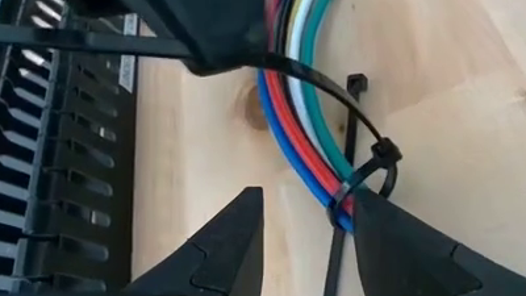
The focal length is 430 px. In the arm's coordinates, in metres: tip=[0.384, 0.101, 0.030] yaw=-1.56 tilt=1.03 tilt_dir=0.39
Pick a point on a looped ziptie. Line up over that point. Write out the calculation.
Looped ziptie: at (385, 158)
Going straight down, the gripper lands at: (365, 245)
Gap right in the image ≈ 0.012 m
Gap up in the image ≈ 0.024 m
Image right, in the arm's axes = (cos(yaw), sin(yaw)) = (cos(-1.56), sin(-1.56)) = (0.011, -1.000)
Image up, in the arm's axes = (-sin(yaw), cos(yaw)) = (1.000, 0.011)
Move = gap right × image right + gap up × image up = 0.012 × (0.011, -1.000) + 0.024 × (1.000, 0.011) = (0.024, -0.012) m
Target = tip + move = (0.384, 0.101) + (0.024, -0.012) = (0.408, 0.089) m
Length of the move = √(0.024² + (-0.012)²) = 0.027 m
Lined up to begin with (within 0.02 m)? 0.027 ≥ 0.02, so no
